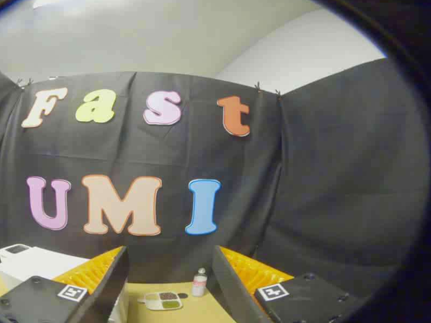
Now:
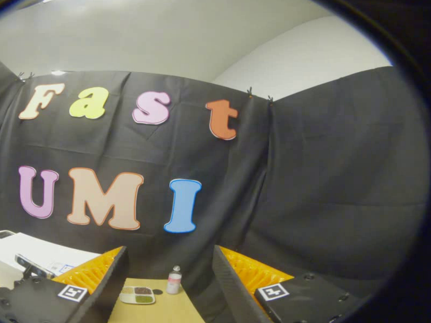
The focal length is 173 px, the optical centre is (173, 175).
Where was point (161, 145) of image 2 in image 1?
[176, 146]
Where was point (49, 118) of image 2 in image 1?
[55, 125]
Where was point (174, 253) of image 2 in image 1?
[197, 255]
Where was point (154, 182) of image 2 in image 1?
[172, 184]
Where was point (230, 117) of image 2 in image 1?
[242, 113]
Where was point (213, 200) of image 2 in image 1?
[232, 199]
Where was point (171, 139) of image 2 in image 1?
[186, 139]
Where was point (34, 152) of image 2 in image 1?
[42, 161]
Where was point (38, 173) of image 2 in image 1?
[48, 183]
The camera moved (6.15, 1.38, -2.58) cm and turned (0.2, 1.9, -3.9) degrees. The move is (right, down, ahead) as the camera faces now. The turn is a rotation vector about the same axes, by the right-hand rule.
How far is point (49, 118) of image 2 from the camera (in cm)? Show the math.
Match in image 1: (55, 125)
Lens distortion: too large to triangulate
Estimated depth ≈ 74.5 cm
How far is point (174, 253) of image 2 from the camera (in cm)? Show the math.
Match in image 1: (197, 255)
Lens distortion: too large to triangulate
Estimated depth ≈ 87.6 cm
